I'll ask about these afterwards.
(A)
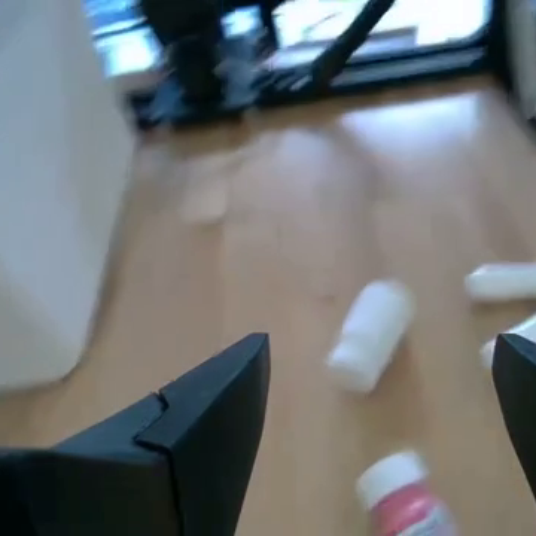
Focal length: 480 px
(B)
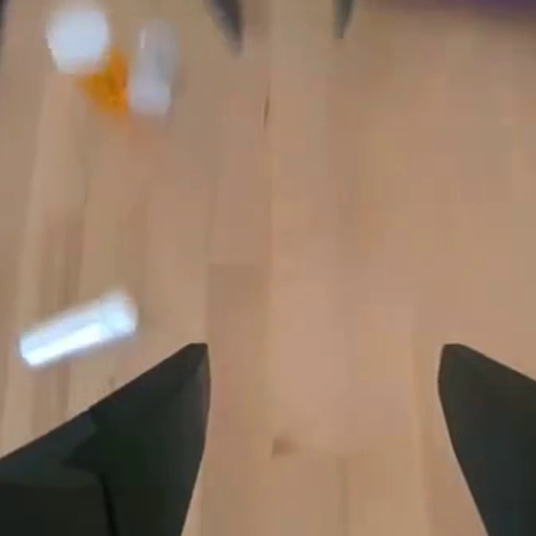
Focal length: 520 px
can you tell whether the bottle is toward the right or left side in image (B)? Left
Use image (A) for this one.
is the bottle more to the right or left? Right
